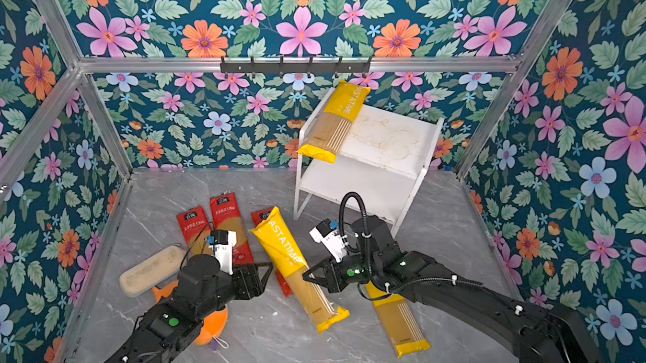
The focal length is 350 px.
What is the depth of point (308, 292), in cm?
79.7
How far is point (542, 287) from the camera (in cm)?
91.4
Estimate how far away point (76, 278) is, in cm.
99.4
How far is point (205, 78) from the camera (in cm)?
99.9
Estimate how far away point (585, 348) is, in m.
0.444
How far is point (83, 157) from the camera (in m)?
1.033
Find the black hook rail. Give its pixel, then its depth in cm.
(252, 68), 94.1 cm
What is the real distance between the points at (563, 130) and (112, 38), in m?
1.139
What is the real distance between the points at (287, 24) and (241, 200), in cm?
53.7
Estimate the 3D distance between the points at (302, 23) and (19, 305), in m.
0.930
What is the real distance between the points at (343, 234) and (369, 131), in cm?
27.7
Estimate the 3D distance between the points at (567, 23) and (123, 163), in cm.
131.0
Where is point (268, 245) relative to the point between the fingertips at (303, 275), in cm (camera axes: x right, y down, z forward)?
-8.2, -6.3, 3.1
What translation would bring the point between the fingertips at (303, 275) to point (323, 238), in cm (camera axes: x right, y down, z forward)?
3.9, -9.0, -5.6
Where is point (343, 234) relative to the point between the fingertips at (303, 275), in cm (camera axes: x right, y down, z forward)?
8.0, -9.9, -6.0
